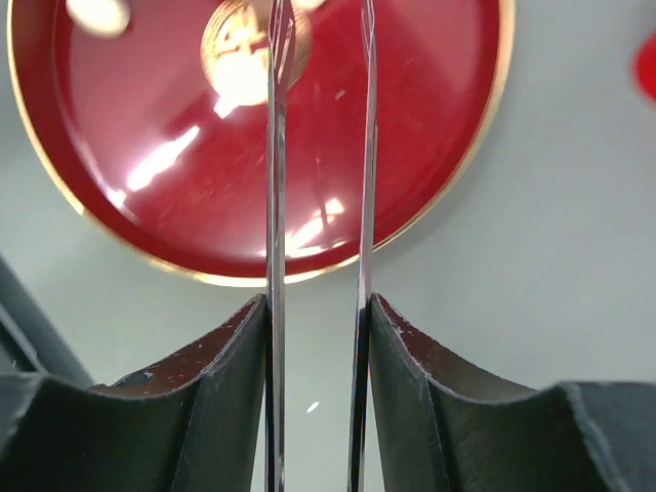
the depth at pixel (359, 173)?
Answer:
0.255 meters.
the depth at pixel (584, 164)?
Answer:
0.248 meters.
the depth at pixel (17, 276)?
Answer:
0.283 meters.
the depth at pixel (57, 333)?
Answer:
0.284 meters.
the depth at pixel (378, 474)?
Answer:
0.268 meters.
